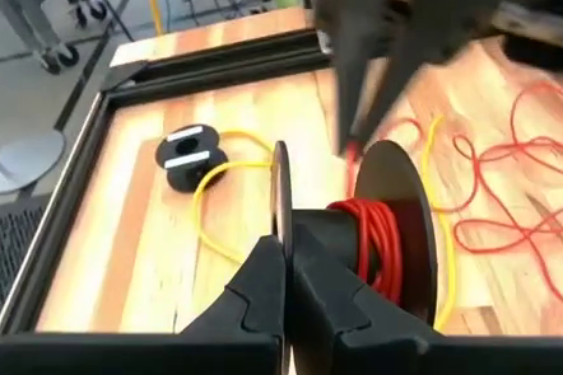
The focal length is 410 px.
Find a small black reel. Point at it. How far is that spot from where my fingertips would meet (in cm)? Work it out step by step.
Where the fingertips would meet: at (286, 252), depth ≈ 11.0 cm
Small black reel: at (189, 155), depth ≈ 40.3 cm
Forward = object depth - fingertip depth = 40.3 - 11.0 = 29.3 cm
Right of the fingertips ≈ -6.7 cm
Down from the fingertips ≈ -4.3 cm
Distance = √(forward² + right² + down²) = √(29.3² + (-6.7)² + (-4.3)²) = 30.4 cm
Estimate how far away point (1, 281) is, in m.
0.630
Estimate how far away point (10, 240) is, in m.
0.686
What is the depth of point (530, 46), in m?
0.196
